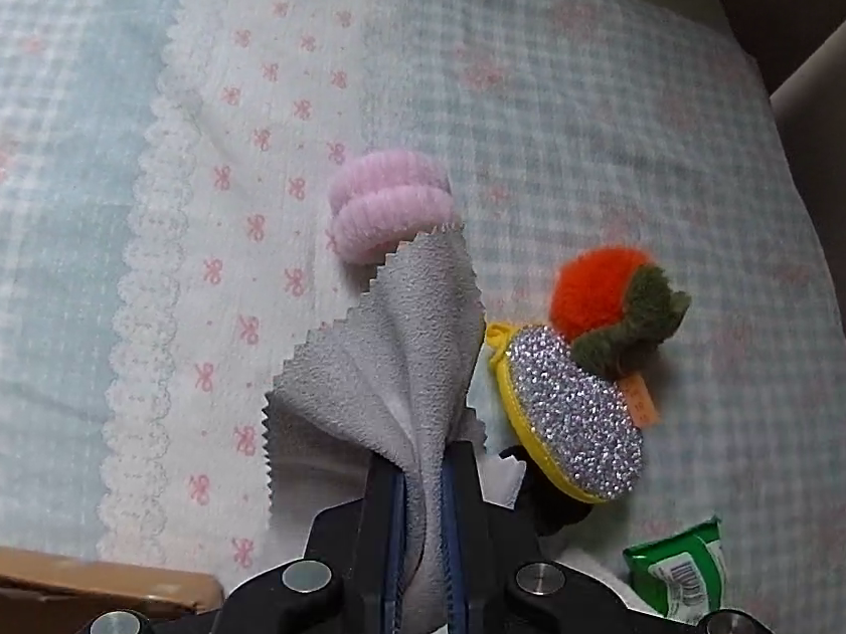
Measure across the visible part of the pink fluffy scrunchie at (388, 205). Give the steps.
Physical size ≈ 7.1 cm
Edge pixels: (329, 228), (443, 172)
Size in pixels = √((443 − 329)² + (228 − 172)²) = 127 px
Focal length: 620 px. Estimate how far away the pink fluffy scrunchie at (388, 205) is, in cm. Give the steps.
Distance = focal length × physical size ÷ size in pixels = 620 × 7.1 ÷ 127 = 34.7 cm
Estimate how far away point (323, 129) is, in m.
0.389
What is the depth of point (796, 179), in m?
0.686
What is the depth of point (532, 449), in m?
0.284
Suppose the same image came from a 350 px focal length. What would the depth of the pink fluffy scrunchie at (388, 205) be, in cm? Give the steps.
Distance = focal length × physical size ÷ size in pixels = 350 × 7.1 ÷ 127 = 19.6 cm
